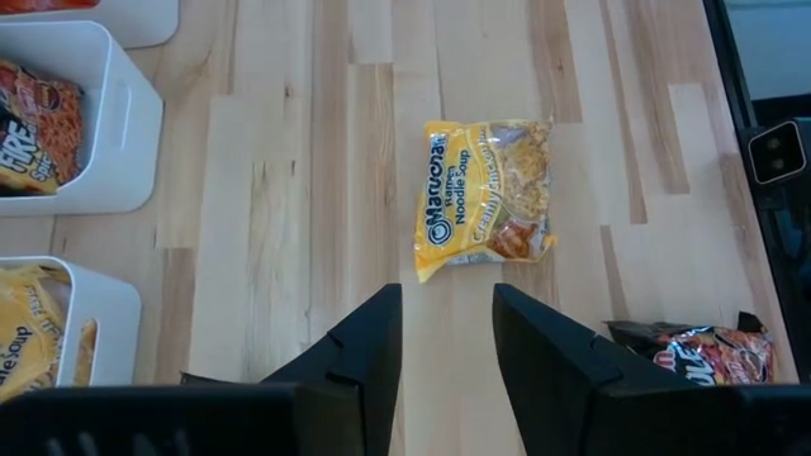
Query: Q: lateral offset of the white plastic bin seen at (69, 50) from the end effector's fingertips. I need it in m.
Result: 0.293 meters left or so.
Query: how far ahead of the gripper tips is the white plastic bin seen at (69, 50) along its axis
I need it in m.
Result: 0.270 meters from the fingertips.
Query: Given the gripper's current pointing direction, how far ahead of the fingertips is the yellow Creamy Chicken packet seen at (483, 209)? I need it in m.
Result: 0.210 meters more.
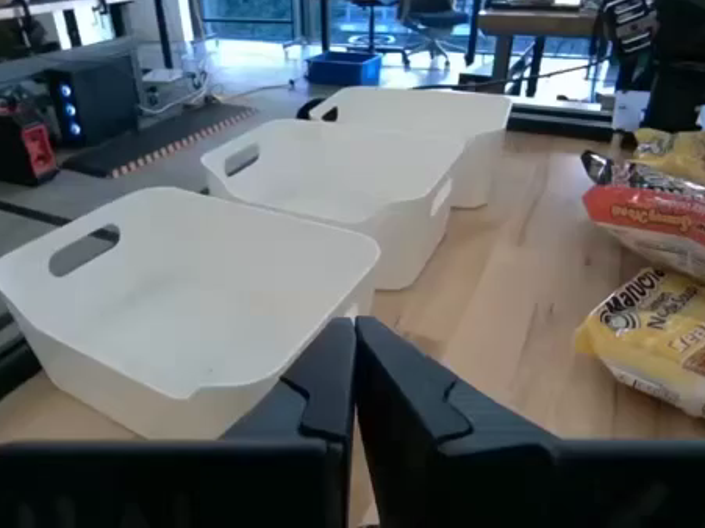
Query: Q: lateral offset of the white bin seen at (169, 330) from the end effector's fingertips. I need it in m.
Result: 0.104 meters left or so.
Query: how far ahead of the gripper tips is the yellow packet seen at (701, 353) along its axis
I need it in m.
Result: 0.129 meters from the fingertips.
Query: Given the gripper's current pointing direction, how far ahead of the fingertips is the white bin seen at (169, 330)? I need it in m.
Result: 0.212 meters more.
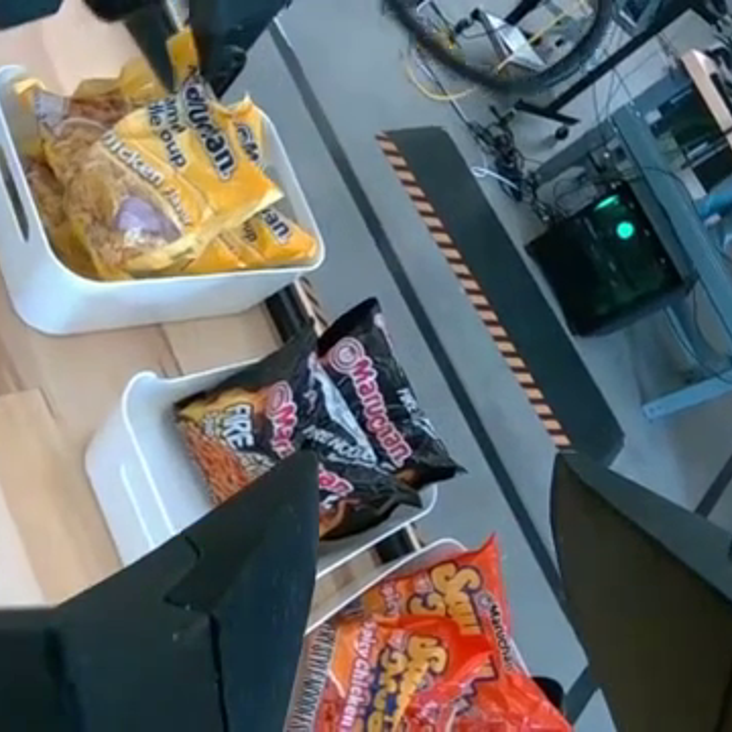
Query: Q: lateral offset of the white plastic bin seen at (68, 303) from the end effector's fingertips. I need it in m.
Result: 0.184 meters left or so.
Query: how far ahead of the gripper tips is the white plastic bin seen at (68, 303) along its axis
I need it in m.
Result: 0.258 meters from the fingertips.
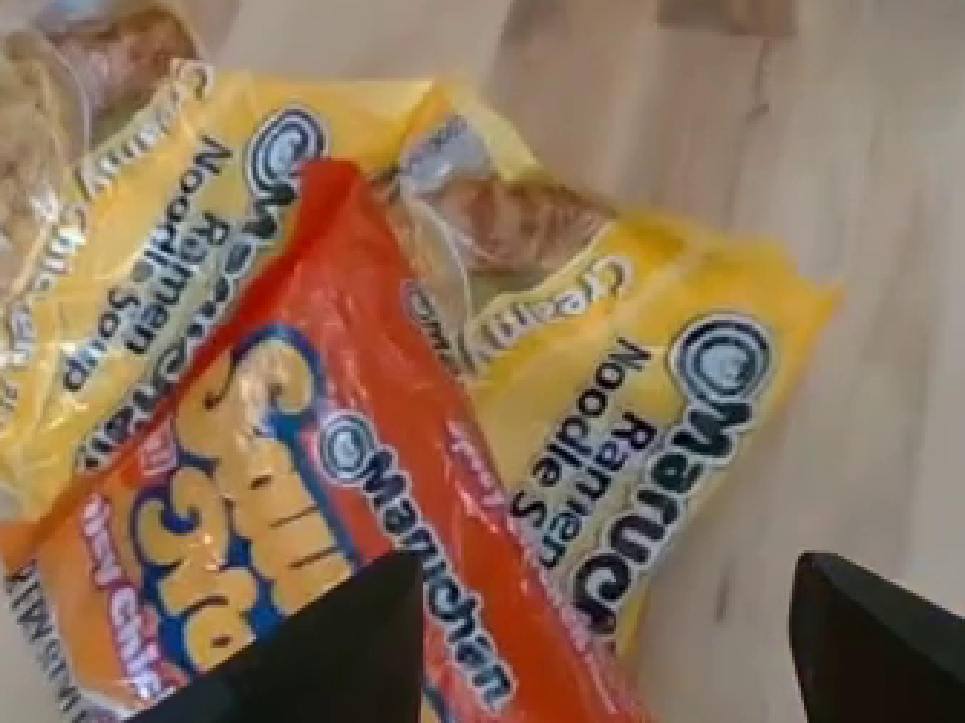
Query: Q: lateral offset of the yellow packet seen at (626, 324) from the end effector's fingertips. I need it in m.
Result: 0.010 meters right or so.
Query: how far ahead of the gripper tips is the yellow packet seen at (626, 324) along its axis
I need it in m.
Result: 0.111 meters from the fingertips.
